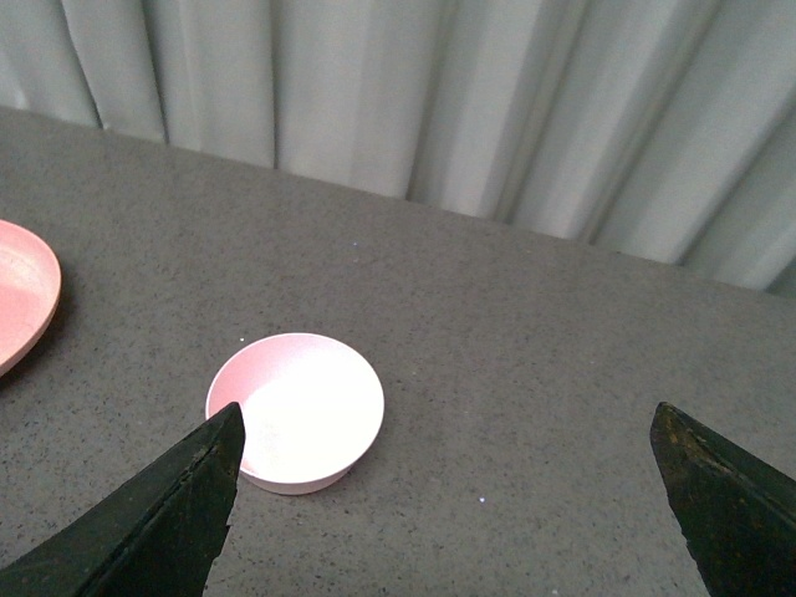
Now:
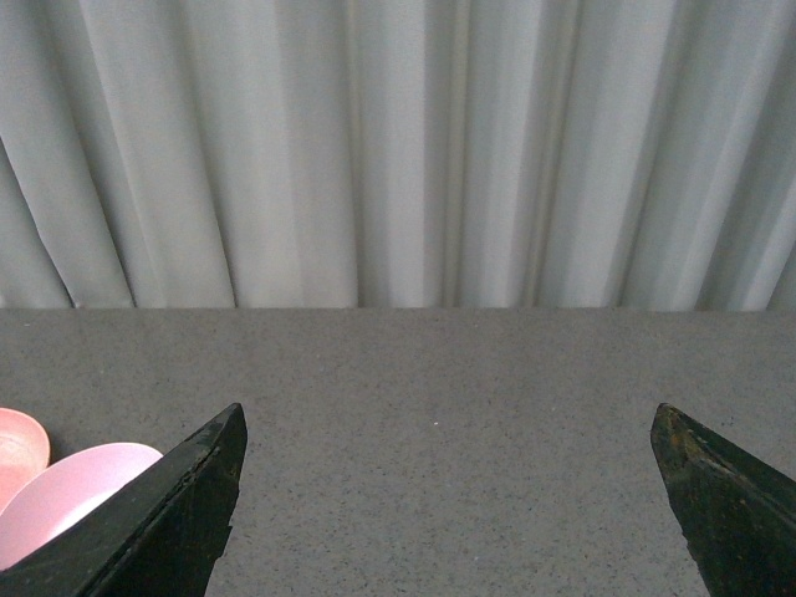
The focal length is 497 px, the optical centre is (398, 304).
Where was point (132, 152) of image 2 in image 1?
out of view
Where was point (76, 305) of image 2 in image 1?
[104, 126]
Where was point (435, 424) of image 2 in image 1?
[466, 349]
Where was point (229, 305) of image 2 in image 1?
[268, 164]
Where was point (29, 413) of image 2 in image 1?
[43, 237]
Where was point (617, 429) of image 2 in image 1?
[654, 401]
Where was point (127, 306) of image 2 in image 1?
[158, 140]
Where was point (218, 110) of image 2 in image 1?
out of view
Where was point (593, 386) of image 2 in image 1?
[639, 348]
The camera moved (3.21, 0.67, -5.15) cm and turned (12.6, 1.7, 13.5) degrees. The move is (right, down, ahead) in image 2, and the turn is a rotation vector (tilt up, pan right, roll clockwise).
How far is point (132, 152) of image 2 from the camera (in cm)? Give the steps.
Same point in image 1: out of view, so can't triangulate
Depth by eye ≈ 57.2 cm
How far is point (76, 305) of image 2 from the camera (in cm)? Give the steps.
Same point in image 1: (104, 126)
Lens distortion: small
Corrected for the turn = (104, 126) rotated by (-12.6, -1.7, -13.5) degrees = (75, 311)
Disparity in y = 311 − 305 = 6 px, too small to triangulate
Depth by eye ≈ 70.6 cm
